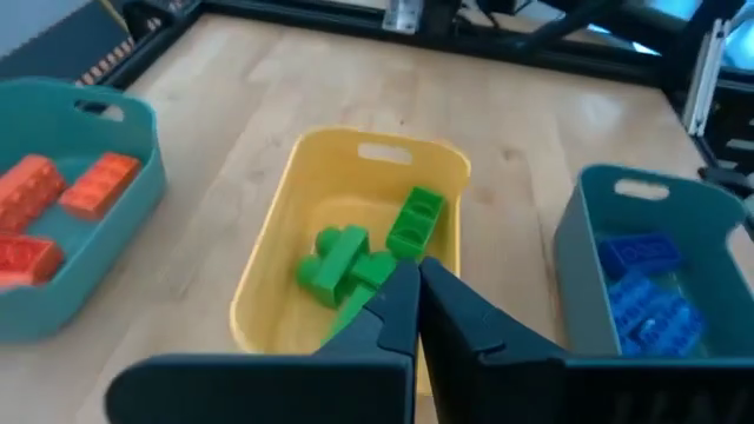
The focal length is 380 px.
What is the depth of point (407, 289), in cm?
8.6
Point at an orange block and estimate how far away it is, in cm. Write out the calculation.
Location: (87, 199)
Endpoints: (75, 214), (122, 155)
Span in the image = sqrt((122 - 75)^2 + (214 - 155)^2) = 75 px
True span ≈ 6.5 cm
Distance = focal length * true span / span in the image = 380 * 6.5 / 75 = 32.9 cm
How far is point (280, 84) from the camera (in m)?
0.492
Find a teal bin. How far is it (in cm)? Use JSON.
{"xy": [48, 128], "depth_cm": 34.4}
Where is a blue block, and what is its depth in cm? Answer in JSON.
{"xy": [645, 253], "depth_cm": 34.1}
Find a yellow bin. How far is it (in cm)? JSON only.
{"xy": [355, 170], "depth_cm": 34.9}
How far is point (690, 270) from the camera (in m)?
0.341
